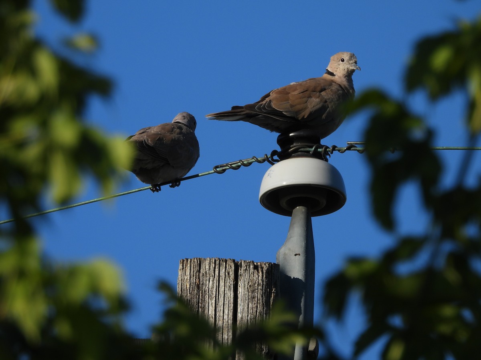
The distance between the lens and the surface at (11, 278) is 0.83 m.
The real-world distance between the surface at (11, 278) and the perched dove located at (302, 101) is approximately 0.94 m.
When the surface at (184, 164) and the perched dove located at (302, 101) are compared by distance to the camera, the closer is the perched dove located at (302, 101).
